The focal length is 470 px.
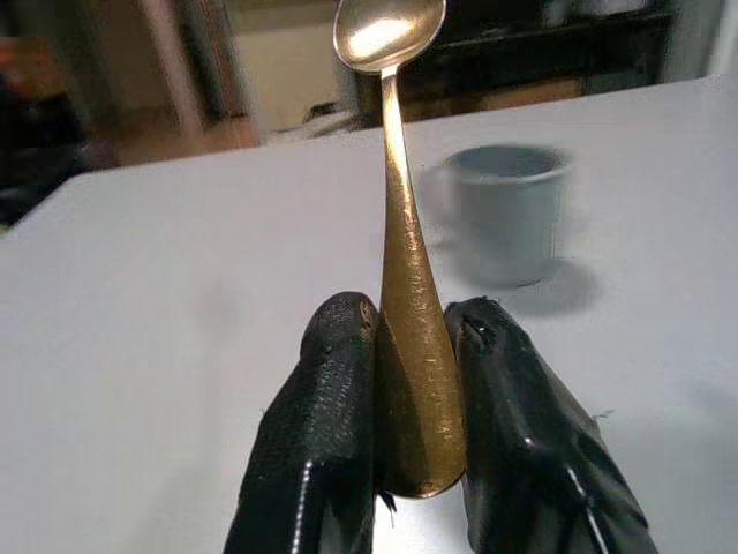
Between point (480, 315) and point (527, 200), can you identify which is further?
point (527, 200)

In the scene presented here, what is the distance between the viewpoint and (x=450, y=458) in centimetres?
8.1

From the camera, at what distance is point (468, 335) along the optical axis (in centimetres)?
8.1

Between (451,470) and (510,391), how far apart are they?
2.3 cm

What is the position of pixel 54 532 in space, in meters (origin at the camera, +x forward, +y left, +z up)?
(0.202, 0.136, -0.109)

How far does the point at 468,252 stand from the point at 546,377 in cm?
24.6

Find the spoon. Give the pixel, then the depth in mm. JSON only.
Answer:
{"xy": [405, 253], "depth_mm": 103}

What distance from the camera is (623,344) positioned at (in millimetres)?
263

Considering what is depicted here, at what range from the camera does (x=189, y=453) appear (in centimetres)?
22.9

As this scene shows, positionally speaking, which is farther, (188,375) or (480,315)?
(188,375)

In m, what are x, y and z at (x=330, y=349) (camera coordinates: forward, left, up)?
(0.075, 0.007, -0.011)

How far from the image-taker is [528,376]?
0.068 m

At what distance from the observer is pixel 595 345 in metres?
0.265

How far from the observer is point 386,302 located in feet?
0.322

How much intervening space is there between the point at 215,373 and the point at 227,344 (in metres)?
0.026

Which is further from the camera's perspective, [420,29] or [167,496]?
[167,496]

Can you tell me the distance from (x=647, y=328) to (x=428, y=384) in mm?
238

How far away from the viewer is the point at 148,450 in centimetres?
23.3
